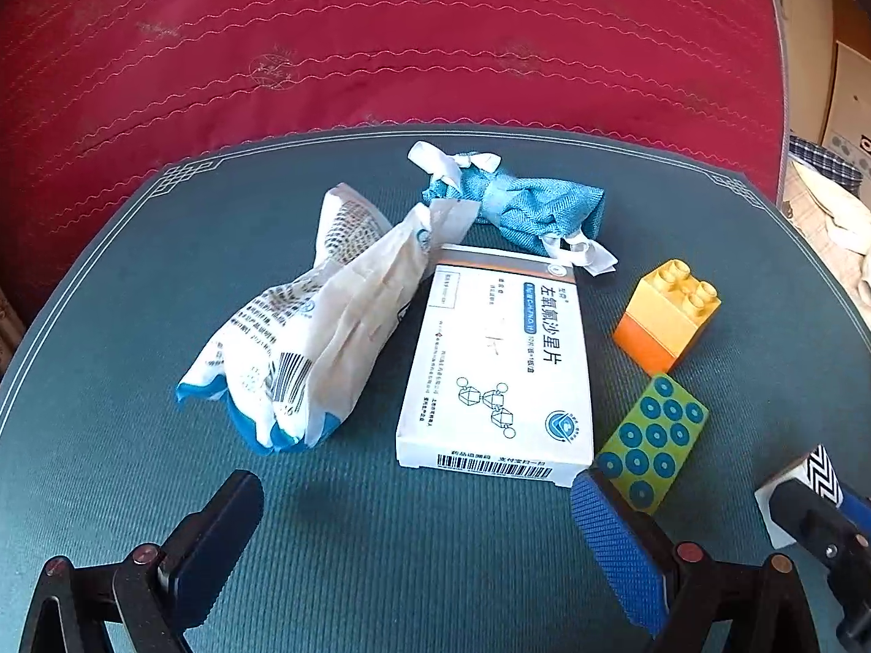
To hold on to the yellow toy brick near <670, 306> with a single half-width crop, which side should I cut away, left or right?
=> left
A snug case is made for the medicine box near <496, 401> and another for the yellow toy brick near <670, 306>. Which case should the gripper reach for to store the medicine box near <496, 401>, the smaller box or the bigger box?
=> the bigger box
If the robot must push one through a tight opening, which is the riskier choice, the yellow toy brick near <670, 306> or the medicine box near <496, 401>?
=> the medicine box
